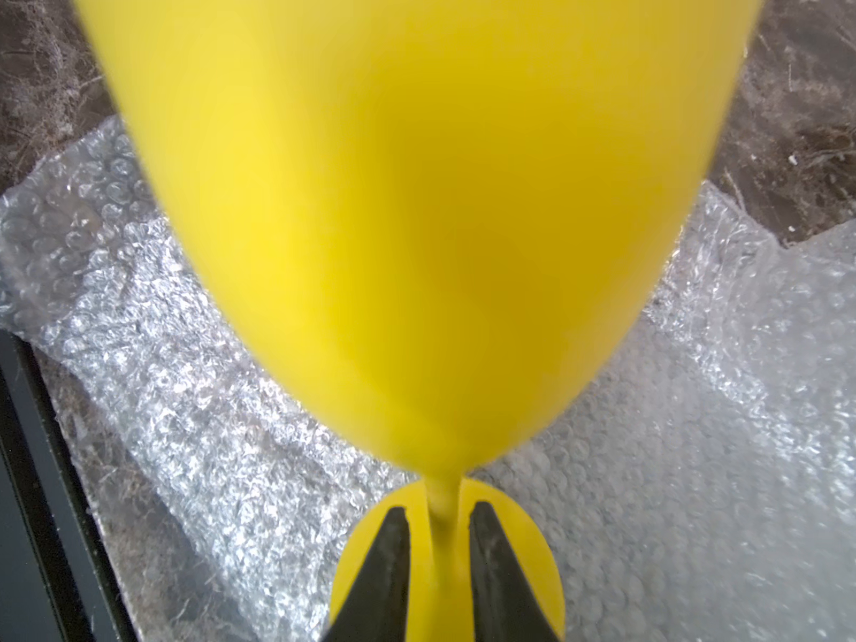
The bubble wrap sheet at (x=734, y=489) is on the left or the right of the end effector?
right
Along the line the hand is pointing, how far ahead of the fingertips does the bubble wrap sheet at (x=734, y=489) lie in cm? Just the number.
6.1
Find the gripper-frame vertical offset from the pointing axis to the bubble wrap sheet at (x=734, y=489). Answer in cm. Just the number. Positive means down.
6.0
